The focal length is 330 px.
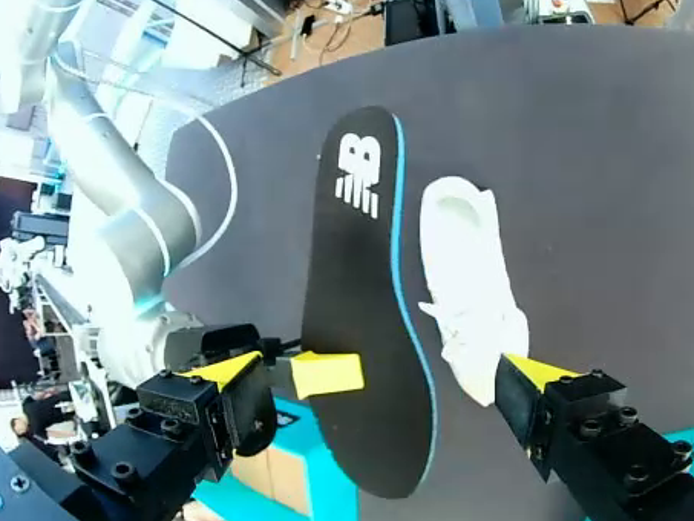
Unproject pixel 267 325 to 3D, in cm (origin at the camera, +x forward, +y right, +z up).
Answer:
(59.5, -15.2, -12.4)

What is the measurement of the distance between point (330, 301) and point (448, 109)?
387 millimetres

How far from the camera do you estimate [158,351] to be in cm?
21.6

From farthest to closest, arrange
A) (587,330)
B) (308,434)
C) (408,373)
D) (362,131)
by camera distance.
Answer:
(308,434), (587,330), (362,131), (408,373)

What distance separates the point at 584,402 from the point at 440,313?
0.745 feet

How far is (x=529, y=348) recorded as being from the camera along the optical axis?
366 mm

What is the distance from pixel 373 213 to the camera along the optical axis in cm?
15.9

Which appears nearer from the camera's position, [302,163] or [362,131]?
[362,131]

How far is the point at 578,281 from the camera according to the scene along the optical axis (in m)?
0.336

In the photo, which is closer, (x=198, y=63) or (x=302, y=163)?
(x=302, y=163)

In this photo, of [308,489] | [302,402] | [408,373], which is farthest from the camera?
[302,402]

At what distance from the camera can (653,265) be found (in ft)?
0.914

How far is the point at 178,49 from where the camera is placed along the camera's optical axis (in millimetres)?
1536

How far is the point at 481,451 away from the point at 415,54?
2.109ft

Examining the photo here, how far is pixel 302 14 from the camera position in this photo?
163.2 cm

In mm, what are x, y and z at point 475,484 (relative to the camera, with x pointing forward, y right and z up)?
(387, 185, -356)

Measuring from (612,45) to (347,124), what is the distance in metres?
0.487

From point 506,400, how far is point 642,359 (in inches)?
15.40

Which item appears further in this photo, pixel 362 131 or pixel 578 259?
pixel 578 259

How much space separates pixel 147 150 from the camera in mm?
2574

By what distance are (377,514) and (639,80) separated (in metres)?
0.854

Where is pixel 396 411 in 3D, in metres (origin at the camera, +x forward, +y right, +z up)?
(0.149, 0.023, -0.076)

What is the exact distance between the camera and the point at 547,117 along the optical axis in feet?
1.165
